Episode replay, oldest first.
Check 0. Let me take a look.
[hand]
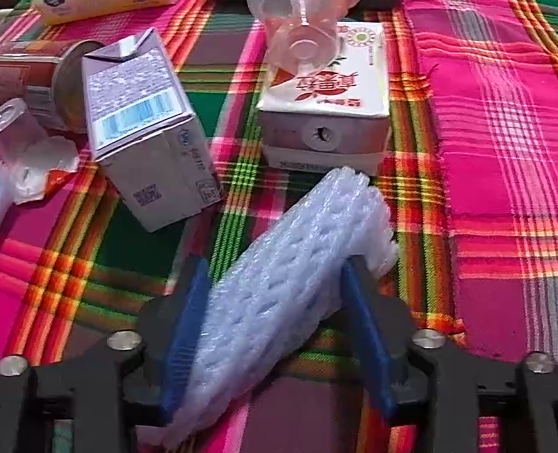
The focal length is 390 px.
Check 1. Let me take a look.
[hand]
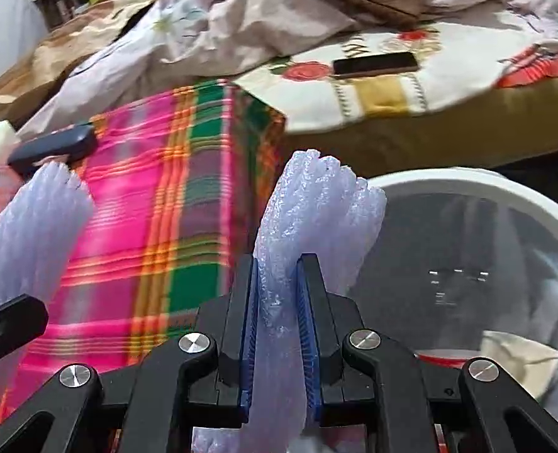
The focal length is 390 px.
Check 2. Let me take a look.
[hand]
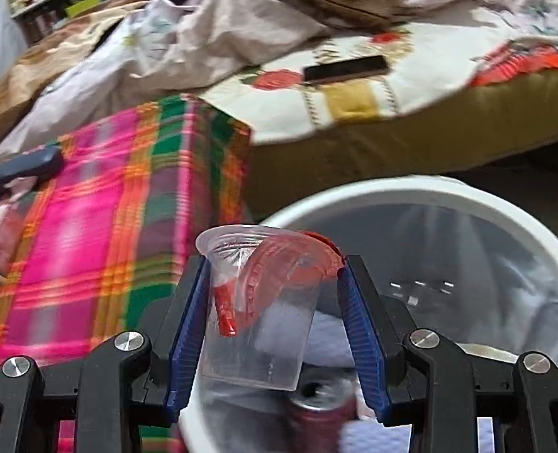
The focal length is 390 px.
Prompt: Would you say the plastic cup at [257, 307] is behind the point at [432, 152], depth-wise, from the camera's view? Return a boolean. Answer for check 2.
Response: False

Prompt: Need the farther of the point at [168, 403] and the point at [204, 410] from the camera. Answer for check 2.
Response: It would be the point at [204, 410].

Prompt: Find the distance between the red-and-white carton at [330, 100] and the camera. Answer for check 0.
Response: I'd estimate 5 inches.

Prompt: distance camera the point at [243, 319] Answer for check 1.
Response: It's 4 inches away.

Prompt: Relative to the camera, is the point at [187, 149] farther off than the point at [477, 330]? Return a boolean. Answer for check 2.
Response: True

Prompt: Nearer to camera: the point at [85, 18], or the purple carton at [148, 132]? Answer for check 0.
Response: the purple carton at [148, 132]

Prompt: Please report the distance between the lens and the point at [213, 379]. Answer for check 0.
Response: The point at [213, 379] sits about 4 inches away.

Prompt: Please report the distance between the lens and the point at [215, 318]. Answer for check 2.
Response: Close to 5 inches.

